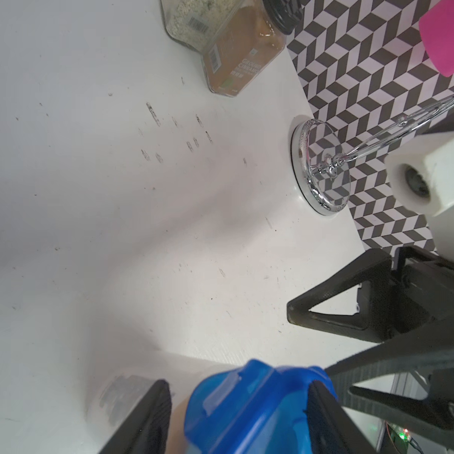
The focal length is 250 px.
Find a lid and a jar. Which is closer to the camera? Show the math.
Lid: at (246, 407), depth ≈ 8.2 cm
Jar: at (248, 41), depth ≈ 24.8 cm
Comparison: 8.2 < 24.8
Closer: lid
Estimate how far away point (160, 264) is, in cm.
22.3
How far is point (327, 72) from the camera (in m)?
0.493
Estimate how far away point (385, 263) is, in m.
0.180
